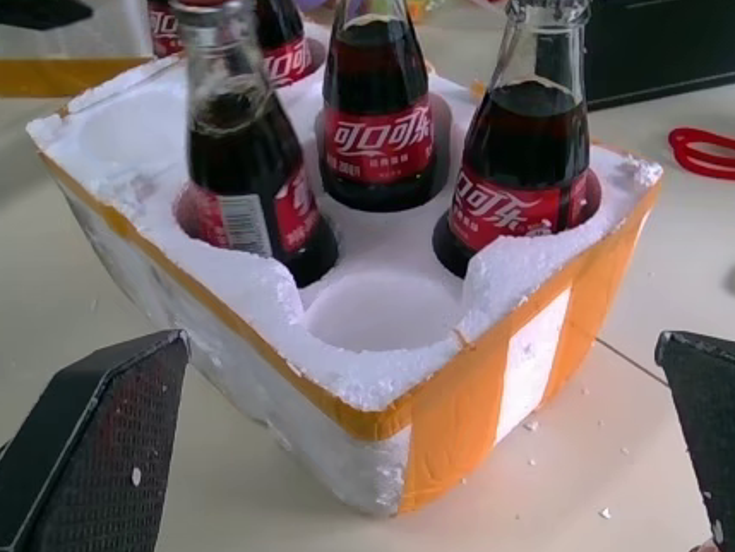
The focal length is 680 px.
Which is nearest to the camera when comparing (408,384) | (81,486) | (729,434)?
(81,486)

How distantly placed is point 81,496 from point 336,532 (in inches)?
8.98

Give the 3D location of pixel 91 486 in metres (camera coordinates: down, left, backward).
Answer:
(0.021, 0.028, -0.065)

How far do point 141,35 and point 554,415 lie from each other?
0.386 meters

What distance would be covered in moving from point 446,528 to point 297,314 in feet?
0.370

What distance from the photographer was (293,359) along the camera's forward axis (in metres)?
0.217

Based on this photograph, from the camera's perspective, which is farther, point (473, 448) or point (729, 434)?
point (473, 448)

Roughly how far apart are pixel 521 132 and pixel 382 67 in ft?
0.243

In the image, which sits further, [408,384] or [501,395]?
[501,395]

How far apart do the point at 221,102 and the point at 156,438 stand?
0.594 ft

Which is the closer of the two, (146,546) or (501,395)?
(146,546)

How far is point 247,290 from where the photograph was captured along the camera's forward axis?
0.242 m

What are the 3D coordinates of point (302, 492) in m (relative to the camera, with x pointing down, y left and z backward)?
(0.094, 0.028, -0.287)

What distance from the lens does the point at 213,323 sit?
0.262 metres

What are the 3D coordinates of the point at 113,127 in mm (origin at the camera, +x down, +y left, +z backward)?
(-74, 126, -331)

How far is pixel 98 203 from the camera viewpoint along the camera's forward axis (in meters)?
0.290

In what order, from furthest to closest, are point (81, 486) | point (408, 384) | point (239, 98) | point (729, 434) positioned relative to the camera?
1. point (239, 98)
2. point (408, 384)
3. point (729, 434)
4. point (81, 486)

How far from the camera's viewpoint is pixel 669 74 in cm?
51.0

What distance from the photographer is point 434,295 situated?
0.271m

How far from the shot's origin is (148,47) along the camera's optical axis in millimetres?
492

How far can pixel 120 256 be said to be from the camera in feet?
1.031

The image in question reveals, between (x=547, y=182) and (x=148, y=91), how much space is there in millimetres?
216

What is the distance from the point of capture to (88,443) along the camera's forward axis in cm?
6.5
